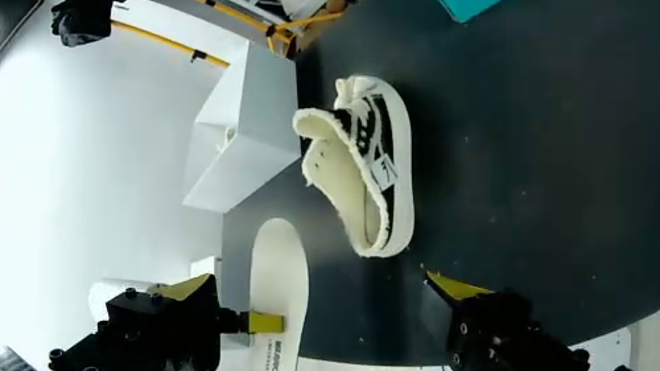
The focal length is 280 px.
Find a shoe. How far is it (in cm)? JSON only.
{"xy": [374, 174], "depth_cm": 30.6}
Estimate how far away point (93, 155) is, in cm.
124.8
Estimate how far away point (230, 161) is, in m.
0.535
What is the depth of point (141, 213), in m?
1.375
